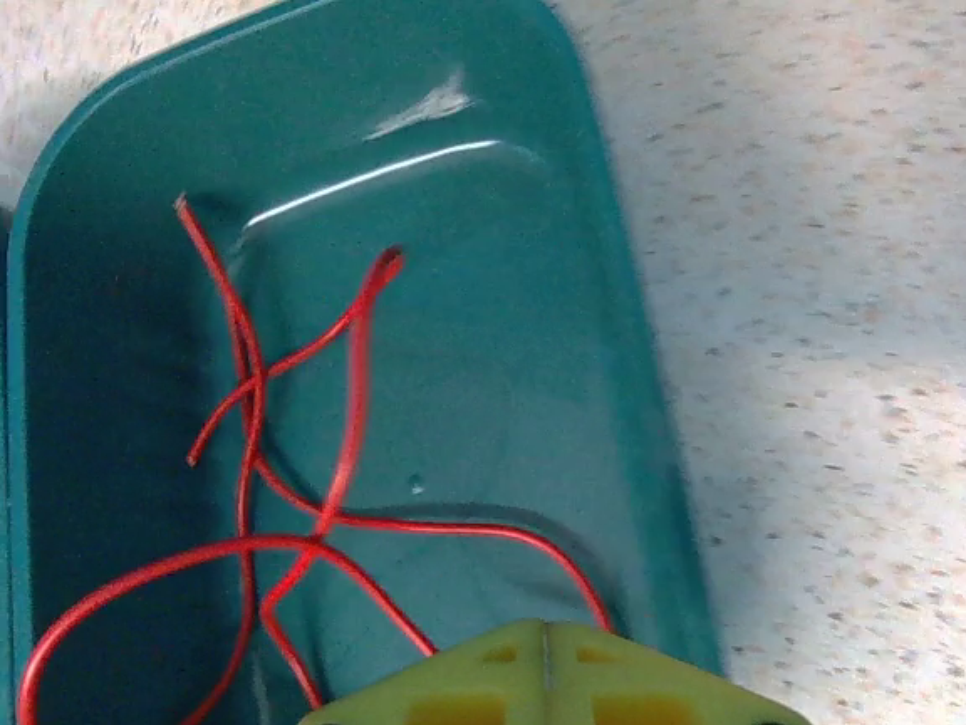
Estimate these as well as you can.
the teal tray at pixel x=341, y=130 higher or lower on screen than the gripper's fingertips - Higher
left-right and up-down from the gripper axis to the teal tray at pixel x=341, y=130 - Left 65 mm / up 60 mm
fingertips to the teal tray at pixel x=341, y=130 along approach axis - 157 mm
